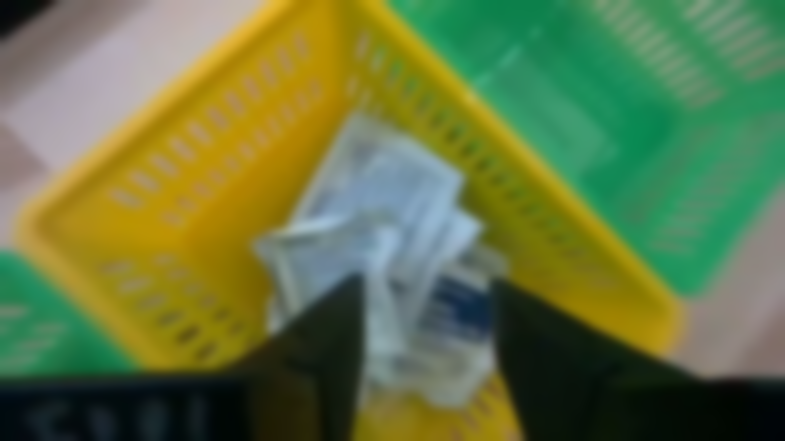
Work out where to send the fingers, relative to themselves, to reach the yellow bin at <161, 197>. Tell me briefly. It's 87 mm left, 20 mm up and 27 mm forward.
